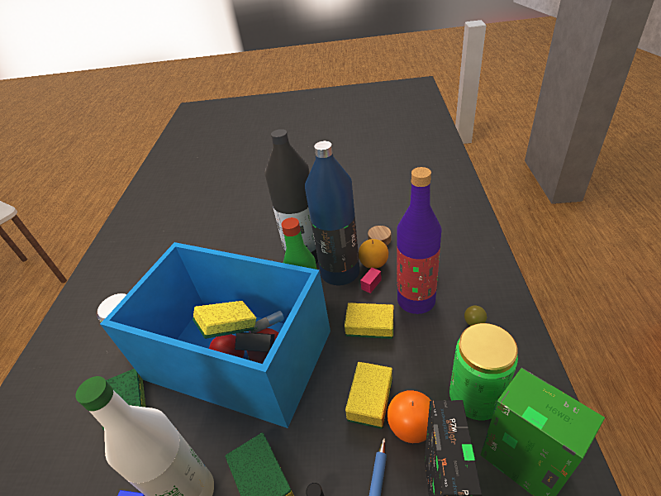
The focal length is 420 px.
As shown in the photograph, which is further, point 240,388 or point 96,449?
point 96,449

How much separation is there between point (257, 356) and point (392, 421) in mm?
250

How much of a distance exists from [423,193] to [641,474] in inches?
48.83

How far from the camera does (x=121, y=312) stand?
0.700m

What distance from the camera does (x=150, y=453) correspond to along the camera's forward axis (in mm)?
488

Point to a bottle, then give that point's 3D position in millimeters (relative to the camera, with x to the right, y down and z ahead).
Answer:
[145,445], at (-212, 225, 483)

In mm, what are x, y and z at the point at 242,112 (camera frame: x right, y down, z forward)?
(-337, -518, 1624)

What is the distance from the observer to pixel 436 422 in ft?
1.618

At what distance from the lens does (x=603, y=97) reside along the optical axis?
1827 mm

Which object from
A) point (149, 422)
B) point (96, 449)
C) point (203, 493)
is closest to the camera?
point (149, 422)

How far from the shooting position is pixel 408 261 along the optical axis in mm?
744

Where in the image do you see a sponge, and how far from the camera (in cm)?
(223, 319), 68.9 cm

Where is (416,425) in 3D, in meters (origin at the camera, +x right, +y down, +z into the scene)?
(0.124, 0.256, 0.611)

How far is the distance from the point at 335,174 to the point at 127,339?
43.9cm

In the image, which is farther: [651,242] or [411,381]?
[651,242]

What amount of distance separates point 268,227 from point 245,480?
61.5 cm

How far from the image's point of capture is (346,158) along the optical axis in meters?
1.293

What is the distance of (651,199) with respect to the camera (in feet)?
7.063

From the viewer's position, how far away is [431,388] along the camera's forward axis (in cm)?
71.4
